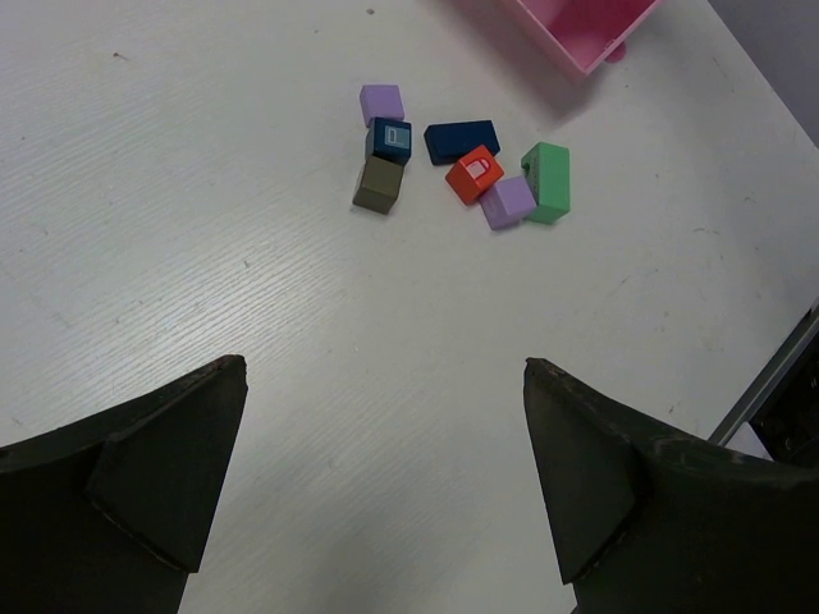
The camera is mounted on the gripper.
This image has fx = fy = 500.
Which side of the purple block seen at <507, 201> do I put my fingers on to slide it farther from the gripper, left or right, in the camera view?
left
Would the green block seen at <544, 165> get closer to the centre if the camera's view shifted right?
yes
